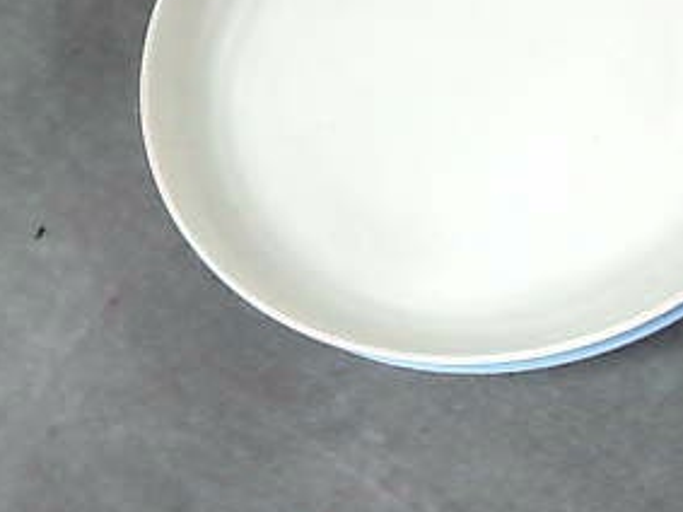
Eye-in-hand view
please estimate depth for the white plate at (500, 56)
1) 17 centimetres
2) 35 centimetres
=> 2
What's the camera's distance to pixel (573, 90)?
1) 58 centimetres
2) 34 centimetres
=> 2
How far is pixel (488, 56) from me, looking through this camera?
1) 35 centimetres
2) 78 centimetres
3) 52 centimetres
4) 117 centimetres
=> 1
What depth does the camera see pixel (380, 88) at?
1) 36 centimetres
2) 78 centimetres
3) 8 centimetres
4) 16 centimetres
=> 1
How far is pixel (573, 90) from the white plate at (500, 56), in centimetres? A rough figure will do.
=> 3 centimetres
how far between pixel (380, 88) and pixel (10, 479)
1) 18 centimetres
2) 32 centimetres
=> 1
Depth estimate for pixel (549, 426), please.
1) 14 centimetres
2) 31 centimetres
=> 2
